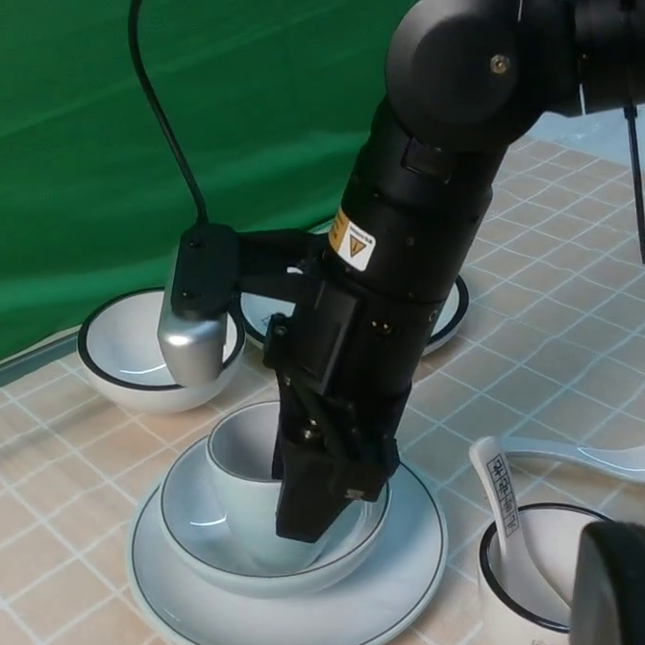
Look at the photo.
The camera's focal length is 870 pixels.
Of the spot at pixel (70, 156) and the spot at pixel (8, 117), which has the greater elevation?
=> It's the spot at pixel (8, 117).
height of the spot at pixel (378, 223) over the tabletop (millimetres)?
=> Its height is 231 millimeters.
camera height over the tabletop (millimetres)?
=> It's 385 millimeters up.
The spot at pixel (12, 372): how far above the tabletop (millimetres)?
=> Its height is 0 millimeters.
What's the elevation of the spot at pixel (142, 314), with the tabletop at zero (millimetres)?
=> Its height is 48 millimeters.
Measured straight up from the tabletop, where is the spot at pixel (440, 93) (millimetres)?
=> It's 284 millimeters up.
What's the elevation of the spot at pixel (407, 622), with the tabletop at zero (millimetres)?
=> It's 16 millimeters up.
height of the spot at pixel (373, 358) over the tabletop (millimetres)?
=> It's 173 millimeters up.
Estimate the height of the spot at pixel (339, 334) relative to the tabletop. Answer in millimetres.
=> It's 186 millimeters up.
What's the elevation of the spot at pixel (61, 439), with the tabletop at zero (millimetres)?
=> Its height is 0 millimeters.
